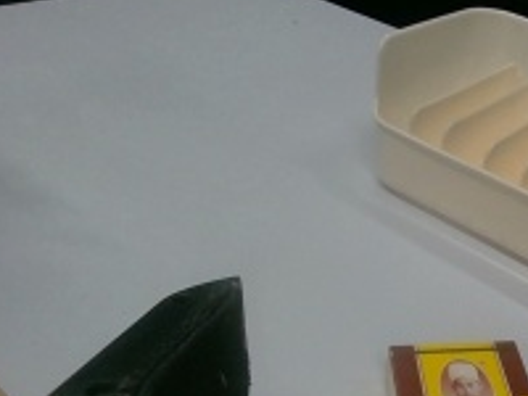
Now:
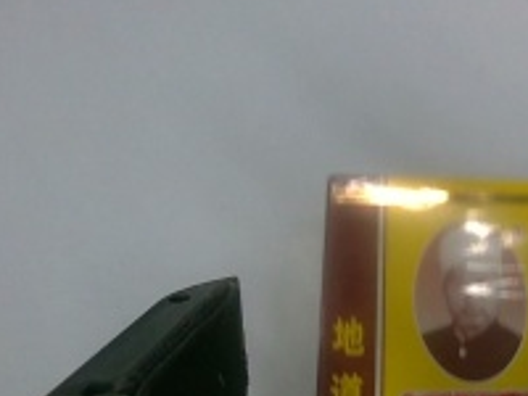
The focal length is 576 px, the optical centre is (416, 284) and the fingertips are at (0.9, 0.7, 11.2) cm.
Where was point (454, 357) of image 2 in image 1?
out of view
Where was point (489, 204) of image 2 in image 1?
[466, 352]
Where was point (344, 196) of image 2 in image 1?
[398, 353]
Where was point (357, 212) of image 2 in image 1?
[406, 358]
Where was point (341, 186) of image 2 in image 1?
[395, 349]
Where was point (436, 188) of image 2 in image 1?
[441, 346]
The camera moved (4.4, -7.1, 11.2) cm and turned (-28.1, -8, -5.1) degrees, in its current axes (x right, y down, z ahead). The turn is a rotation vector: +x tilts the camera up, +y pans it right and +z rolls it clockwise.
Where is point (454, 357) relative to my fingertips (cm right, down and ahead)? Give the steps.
Match in image 1: out of view, so can't triangulate
Estimated depth ≈ 10.9 cm
Right of the camera = (x - centre x) * depth / focal length = (454 - 416) * 10.9 / 576 = 0.7 cm
Down from the camera = (y - centre y) * depth / focal length = (357 - 284) * 10.9 / 576 = 1.4 cm
From the fingertips = (right, down, depth) - fingertips = (0.7, 1.4, 10.9) - (0.9, 0.7, 11.2) = (-0.2, 0.7, -0.3) cm
Between the fingers? yes
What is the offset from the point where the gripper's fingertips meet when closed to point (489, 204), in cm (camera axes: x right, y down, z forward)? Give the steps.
Match in image 1: (466, 352)
Lens distortion: small
With the camera's turn undone = (466, 352) rotated by (28.1, 8, 5.1) degrees = (563, 65)
Disparity in y = 65 - 204 = -139 px
Pixels from centre = 65 - 284 = -219 px
Depth = (focal length * move down - pixels from centre * move ahead) / disparity = (576 * (-7.1) - (-219) * 11.2) / (-139) = (-4089.6 - (-2452.8)) / (-139) = -1636.8 / (-139) = 11.8 cm
Right of the camera = (x - centre x) * depth / focal length = (489 - 416) * 11.8 / 576 = 1.5 cm
Down from the camera = (y - centre y) * depth / focal length = (204 - 284) * 11.8 / 576 = -1.6 cm
From the fingertips = (right, down, depth) - fingertips = (1.5, -1.6, 11.8) - (0.9, 0.7, 11.2) = (0.6, -2.3, 0.6) cm
Between the fingers? no
